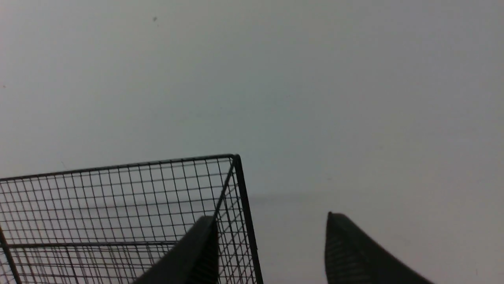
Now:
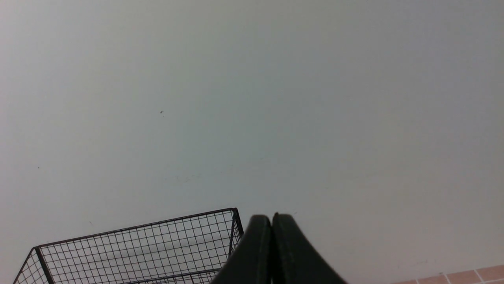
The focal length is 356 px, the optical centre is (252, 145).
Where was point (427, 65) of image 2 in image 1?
out of view
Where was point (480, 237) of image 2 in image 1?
out of view
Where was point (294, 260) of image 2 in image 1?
on the gripper
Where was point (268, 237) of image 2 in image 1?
on the gripper
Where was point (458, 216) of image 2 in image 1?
out of view
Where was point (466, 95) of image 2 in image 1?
out of view
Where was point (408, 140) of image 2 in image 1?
out of view
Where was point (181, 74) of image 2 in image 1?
out of view
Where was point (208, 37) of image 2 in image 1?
out of view
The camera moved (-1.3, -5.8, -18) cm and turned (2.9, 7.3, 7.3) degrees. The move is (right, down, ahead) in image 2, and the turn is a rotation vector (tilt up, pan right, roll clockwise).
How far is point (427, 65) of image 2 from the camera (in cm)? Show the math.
Same point in image 1: out of view, so can't triangulate
Depth by eye ≈ 51.8 cm
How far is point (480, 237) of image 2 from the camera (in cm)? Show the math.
Same point in image 1: out of view, so can't triangulate
Depth by eye ≈ 60.3 cm
